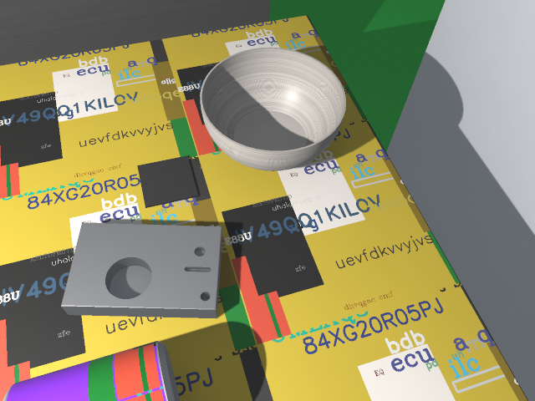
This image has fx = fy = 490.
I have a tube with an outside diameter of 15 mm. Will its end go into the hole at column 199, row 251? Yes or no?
no
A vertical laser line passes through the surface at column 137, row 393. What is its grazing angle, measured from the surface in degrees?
84
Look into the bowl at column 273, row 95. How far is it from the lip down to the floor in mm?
63
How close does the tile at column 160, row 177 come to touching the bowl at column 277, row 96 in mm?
39
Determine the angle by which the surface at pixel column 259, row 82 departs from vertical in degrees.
31
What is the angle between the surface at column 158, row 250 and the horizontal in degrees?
0
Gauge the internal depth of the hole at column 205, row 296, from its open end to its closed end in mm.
15
